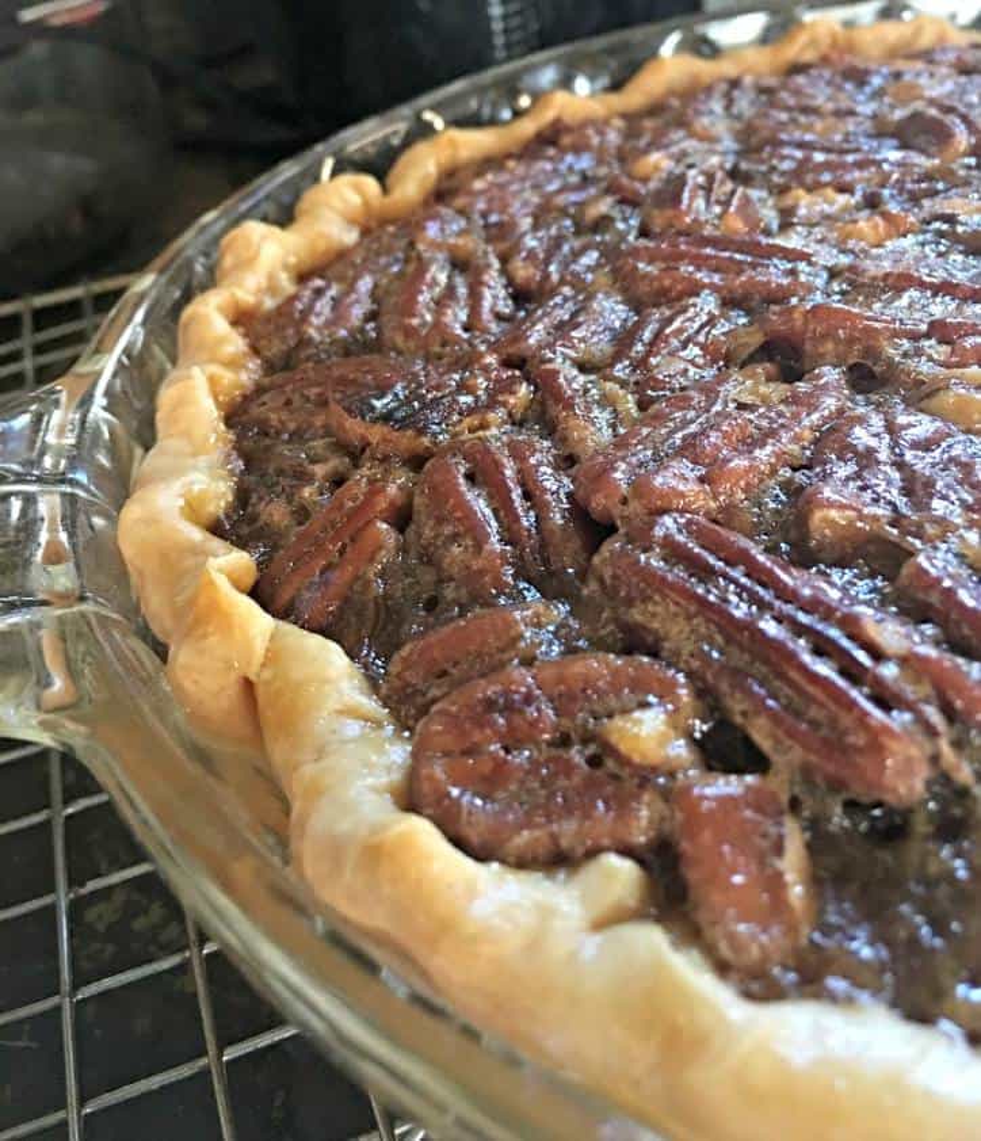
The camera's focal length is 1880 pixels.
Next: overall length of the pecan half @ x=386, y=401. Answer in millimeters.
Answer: I make the pecan half @ x=386, y=401 about 30 millimeters.
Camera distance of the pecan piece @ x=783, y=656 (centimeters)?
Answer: It's 14.9 centimeters away.
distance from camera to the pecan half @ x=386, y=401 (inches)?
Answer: Depth: 7.5 inches.
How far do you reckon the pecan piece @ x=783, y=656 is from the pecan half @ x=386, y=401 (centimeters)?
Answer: I get 6.0 centimeters.
